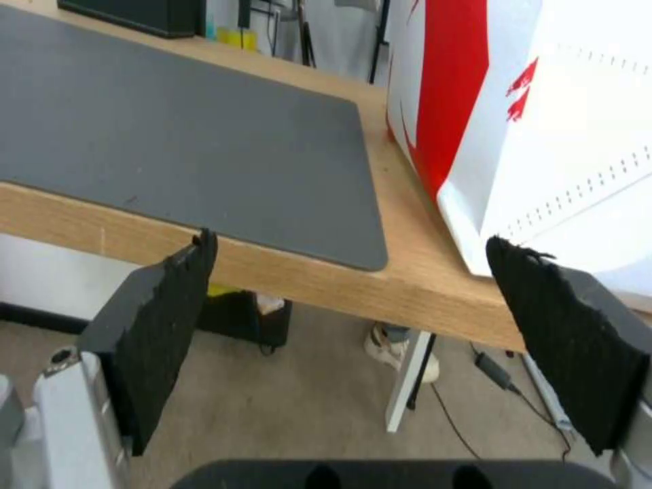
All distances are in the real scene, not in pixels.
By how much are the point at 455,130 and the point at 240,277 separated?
14.5 centimetres

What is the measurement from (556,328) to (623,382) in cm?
1.9

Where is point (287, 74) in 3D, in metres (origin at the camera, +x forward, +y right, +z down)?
(0.600, -0.069, -0.231)

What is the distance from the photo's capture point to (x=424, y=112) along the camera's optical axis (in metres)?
0.231

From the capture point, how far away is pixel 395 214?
24.3 cm

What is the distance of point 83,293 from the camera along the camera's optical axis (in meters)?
1.045

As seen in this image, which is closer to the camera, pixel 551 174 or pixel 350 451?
pixel 551 174

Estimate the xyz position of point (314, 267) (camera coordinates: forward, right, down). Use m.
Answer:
(0.177, -0.006, 0.010)

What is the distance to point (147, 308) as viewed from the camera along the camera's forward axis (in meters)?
0.083

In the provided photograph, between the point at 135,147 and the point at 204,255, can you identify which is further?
the point at 135,147

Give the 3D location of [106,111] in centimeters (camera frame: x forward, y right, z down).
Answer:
(27.9, -18.6, -8.4)

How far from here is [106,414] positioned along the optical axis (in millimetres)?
68

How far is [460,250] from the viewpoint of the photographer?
0.646 ft

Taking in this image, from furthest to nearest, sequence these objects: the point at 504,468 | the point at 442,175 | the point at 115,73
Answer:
the point at 115,73
the point at 442,175
the point at 504,468

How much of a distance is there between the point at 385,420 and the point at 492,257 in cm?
108.2

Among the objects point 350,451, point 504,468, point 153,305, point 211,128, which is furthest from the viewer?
point 350,451

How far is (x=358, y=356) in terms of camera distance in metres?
1.270

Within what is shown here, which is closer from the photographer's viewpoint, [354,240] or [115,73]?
[354,240]

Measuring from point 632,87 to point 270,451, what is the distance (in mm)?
984

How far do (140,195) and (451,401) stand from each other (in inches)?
49.77

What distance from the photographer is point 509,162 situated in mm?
176

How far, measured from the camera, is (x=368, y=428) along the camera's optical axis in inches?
41.83

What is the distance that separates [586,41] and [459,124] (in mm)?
64
